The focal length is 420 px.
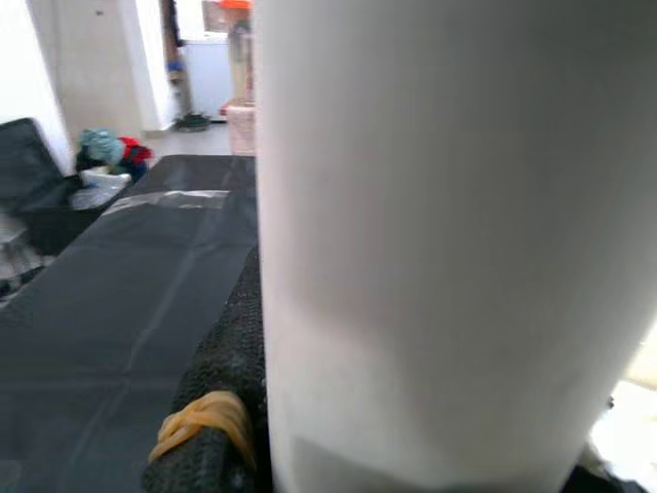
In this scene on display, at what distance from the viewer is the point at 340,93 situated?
0.051 m

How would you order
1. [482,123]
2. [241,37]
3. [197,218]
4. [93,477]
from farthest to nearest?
[241,37] > [197,218] > [93,477] > [482,123]

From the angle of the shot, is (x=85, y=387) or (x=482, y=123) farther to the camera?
(x=85, y=387)

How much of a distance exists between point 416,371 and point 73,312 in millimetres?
418

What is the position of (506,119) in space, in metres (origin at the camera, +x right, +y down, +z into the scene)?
(0.021, -0.014, 0.048)

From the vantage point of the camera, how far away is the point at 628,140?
49 mm

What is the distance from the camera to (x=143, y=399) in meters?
0.306

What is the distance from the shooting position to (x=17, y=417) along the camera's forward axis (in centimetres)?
29.1

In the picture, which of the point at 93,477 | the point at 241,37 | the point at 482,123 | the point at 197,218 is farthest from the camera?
the point at 241,37

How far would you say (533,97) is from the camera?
0.048 m

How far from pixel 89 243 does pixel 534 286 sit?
544 millimetres

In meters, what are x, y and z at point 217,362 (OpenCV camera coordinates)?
(-0.019, 0.020, 0.070)

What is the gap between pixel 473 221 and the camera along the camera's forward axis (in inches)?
2.04

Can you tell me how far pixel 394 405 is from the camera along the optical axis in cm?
6.1

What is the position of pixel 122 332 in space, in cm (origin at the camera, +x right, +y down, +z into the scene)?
(-18.3, 7.9, 36.7)

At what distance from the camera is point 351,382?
61mm

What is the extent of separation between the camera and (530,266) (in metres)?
0.053

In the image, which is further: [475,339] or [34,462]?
[34,462]

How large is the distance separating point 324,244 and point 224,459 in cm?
4.0

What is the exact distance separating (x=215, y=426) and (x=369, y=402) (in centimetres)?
2.7

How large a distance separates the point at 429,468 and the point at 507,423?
14mm

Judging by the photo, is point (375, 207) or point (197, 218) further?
point (197, 218)

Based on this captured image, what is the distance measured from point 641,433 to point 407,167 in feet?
0.991
